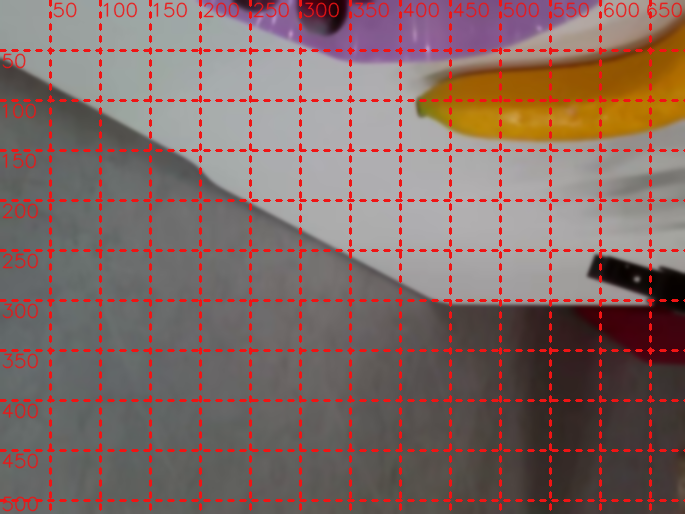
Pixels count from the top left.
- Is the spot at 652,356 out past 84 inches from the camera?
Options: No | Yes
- No
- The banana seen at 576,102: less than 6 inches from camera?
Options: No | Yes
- No
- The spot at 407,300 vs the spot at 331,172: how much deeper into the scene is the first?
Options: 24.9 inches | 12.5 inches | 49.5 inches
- 12.5 inches
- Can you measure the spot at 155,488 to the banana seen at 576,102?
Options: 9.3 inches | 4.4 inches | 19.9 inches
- 19.9 inches
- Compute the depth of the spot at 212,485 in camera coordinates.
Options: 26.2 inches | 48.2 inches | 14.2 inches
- 26.2 inches
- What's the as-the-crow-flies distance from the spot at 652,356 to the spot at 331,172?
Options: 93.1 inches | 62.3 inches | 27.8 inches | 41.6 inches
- 41.6 inches
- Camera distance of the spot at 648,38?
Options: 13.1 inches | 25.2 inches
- 13.1 inches
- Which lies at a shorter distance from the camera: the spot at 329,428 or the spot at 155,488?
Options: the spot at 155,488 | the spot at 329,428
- the spot at 155,488
